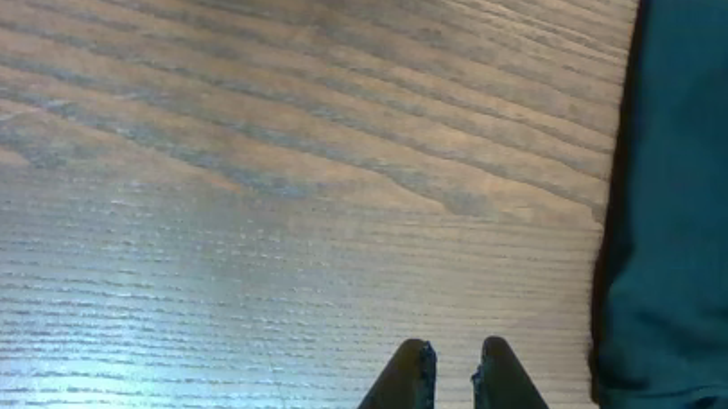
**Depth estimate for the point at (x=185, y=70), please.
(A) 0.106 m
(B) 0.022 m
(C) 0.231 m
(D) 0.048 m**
C

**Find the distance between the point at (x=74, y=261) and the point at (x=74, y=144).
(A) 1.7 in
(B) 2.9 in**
A

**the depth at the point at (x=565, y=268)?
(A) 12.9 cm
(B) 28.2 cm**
B

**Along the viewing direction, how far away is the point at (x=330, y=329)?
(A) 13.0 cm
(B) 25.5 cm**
B

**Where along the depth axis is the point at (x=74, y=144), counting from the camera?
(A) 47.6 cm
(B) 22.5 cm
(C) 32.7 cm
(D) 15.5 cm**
B

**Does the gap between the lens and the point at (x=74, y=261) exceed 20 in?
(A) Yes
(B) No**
B

